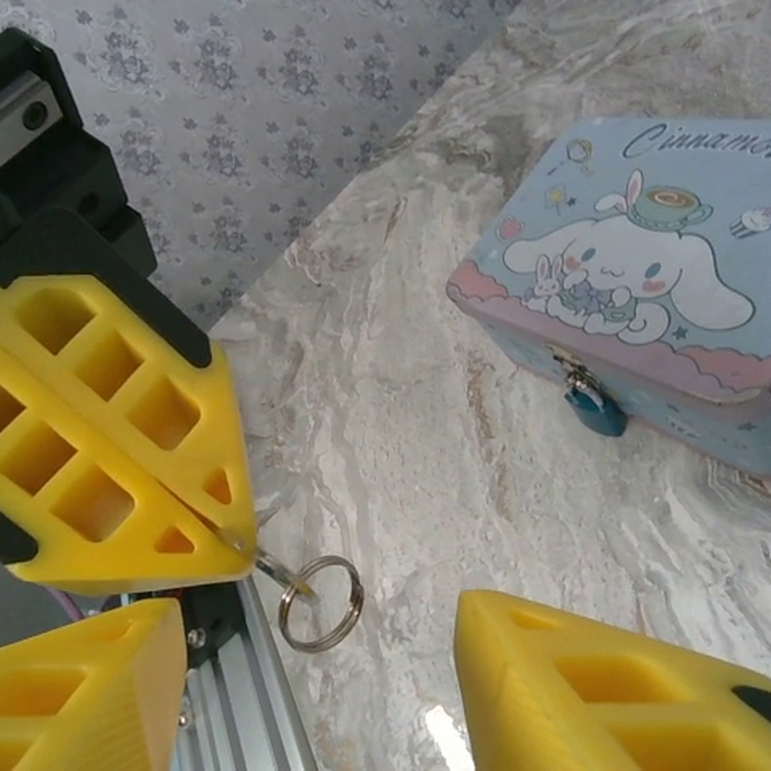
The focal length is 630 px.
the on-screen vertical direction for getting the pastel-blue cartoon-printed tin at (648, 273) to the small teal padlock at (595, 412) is down
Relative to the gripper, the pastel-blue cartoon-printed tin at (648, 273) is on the right.
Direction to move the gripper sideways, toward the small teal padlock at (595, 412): right.
